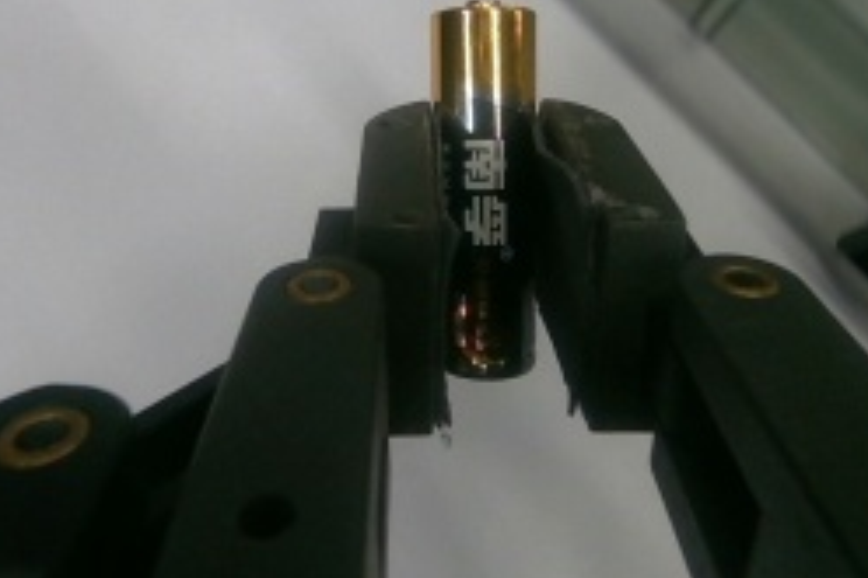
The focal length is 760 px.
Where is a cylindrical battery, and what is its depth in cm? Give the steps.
Position in the image: (484, 99)
Opposite edges: (483, 1), (483, 376)
Span in pixels = 376 − 1 = 375 px
True span ≈ 4.7 cm
Depth = focal length × true span ÷ span in pixels = 760 × 4.7 ÷ 375 = 9.5 cm
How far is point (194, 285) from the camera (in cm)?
14.9
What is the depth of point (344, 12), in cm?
15.5
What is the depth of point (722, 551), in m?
0.065
